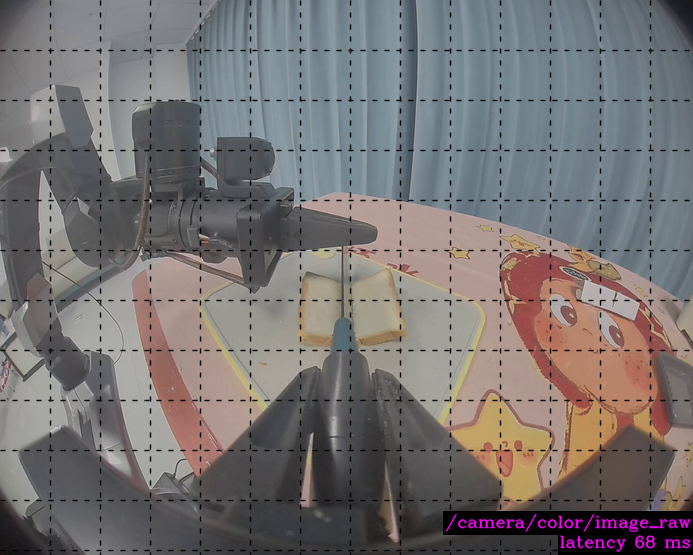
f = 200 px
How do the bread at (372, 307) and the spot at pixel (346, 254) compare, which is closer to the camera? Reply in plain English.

Looking at the bread at (372, 307) and the spot at pixel (346, 254), what sits nearer the lens is the bread at (372, 307).

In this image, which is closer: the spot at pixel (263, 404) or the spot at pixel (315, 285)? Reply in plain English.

Depth-wise, of the spot at pixel (263, 404) and the spot at pixel (315, 285), the nearer is the spot at pixel (263, 404).

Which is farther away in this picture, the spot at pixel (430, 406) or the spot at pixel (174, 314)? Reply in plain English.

Between the spot at pixel (430, 406) and the spot at pixel (174, 314), the greater distance from the camera belongs to the spot at pixel (174, 314).

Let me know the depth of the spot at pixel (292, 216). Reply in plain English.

From the viewpoint of this photo, the spot at pixel (292, 216) is 14.4 cm away.

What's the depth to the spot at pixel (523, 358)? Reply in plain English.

The distance from the camera to the spot at pixel (523, 358) is 13.6 cm.

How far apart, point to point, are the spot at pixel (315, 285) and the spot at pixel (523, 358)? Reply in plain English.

Measured point to point, the spot at pixel (315, 285) and the spot at pixel (523, 358) are 19.7 cm apart.

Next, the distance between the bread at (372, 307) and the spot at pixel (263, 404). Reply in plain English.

The estimated distance from the spot at pixel (263, 404) to the bread at (372, 307) is 11.4 cm.

